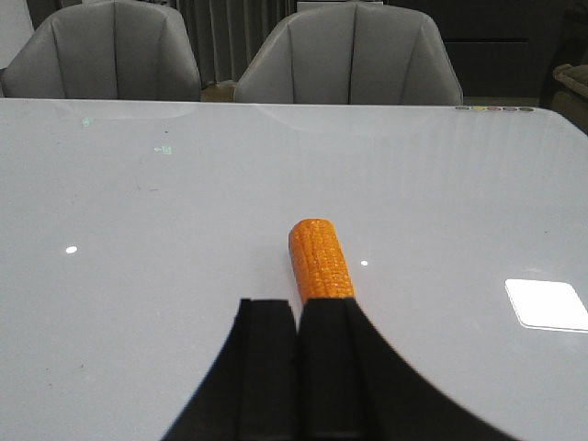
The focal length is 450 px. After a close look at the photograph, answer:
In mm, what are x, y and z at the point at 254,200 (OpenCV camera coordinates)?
(-43, -11, 536)

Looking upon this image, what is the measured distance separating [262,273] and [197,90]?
77.1cm

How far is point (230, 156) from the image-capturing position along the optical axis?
656 millimetres

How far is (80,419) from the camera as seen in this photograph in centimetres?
28.6

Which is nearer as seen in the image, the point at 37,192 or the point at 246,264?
the point at 246,264

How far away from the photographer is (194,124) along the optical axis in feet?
2.581

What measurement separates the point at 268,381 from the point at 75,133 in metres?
0.775

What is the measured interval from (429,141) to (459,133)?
2.50 inches

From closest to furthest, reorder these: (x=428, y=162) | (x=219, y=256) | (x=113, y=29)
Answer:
(x=219, y=256) → (x=428, y=162) → (x=113, y=29)

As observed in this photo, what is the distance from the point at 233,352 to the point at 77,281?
36.5 cm

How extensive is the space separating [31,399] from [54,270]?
14.8 centimetres

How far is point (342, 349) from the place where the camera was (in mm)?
93

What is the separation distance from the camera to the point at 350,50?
3.295 ft

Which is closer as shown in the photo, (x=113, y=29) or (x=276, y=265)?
(x=276, y=265)

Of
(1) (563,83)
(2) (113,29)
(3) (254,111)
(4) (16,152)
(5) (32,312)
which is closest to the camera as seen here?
(5) (32,312)

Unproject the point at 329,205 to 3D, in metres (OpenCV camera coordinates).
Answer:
(0.045, -0.005, 0.524)

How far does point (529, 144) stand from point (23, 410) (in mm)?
689

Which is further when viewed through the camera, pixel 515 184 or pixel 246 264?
pixel 515 184

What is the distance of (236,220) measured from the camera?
49.6 centimetres

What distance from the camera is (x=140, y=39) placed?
3.737 feet

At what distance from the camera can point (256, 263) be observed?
42.7 centimetres

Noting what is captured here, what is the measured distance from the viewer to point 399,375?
0.082 m

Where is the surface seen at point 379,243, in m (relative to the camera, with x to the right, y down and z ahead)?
(0.089, 0.033, 0.453)
